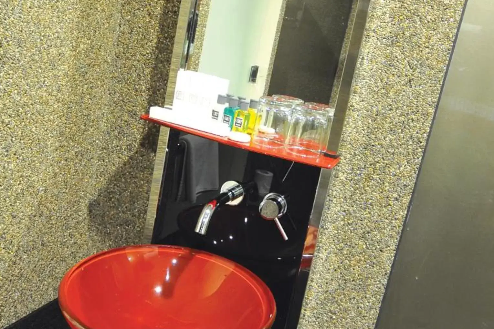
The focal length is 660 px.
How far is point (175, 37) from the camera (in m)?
1.577
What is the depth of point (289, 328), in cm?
154.8
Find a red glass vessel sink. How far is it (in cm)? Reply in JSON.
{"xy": [165, 309], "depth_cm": 146.6}
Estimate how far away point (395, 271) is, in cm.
150.8
